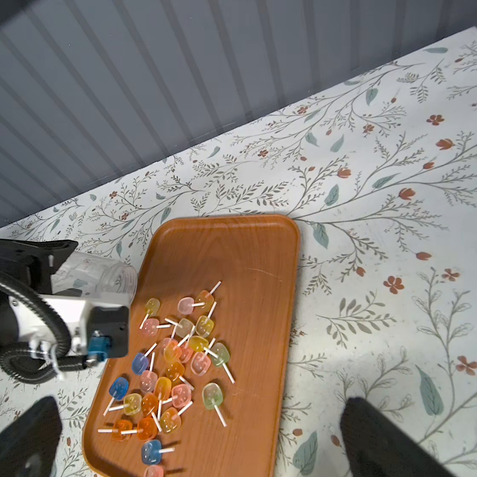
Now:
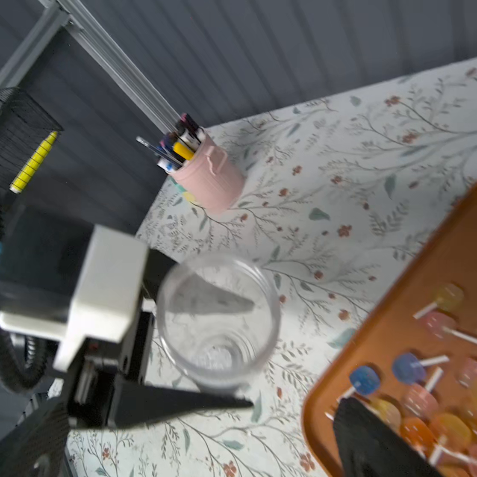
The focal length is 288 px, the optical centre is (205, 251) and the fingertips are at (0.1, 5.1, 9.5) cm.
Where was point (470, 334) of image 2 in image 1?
[164, 323]
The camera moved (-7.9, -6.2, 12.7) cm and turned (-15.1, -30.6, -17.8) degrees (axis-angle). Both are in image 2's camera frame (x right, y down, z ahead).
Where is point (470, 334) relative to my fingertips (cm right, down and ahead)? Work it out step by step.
Match in image 1: (164, 323)
Lens distortion: small
With the camera's turn undone = (164, 323) rotated by (15.1, 30.6, 17.8) degrees = (312, 255)
Parallax in x = 312 − 470 = -158 px
Pixels from centre = 312 − 205 = 107 px
Depth = (focal length × move right − pixels from centre × move ahead) / parallax = (288 × (-7.9) − 107 × 12.7) / (-158) = (-2275.2 − 1358.9) / (-158) = -3634.1 / (-158) = 23.0 cm
Right of the camera ≈ 21.3 cm
Down from the camera ≈ 6.2 cm
Offset = (right, down, depth) − fingertips = (21.3, 6.2, 23.0) − (0.1, 5.1, 9.5) = (21.2, 1.1, 13.5) cm
Between the fingers? no
